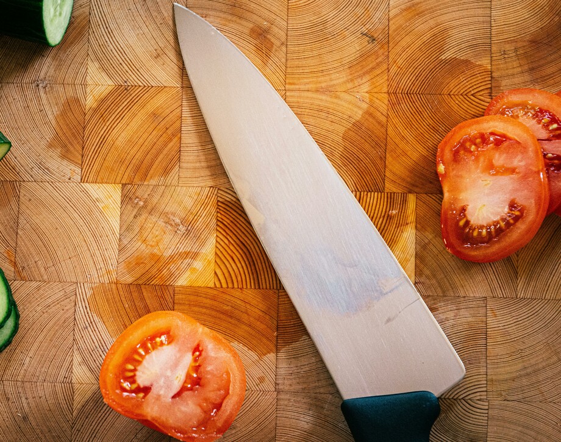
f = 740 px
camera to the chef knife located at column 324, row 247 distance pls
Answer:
33.6 centimeters.
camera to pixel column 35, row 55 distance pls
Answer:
35.3 centimeters.
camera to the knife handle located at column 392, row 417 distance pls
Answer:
32.6 centimeters.
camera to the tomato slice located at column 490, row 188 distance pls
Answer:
33.1 centimeters.
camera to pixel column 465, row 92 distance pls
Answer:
35.2 centimeters.
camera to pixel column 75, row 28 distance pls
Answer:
35.3 centimeters.
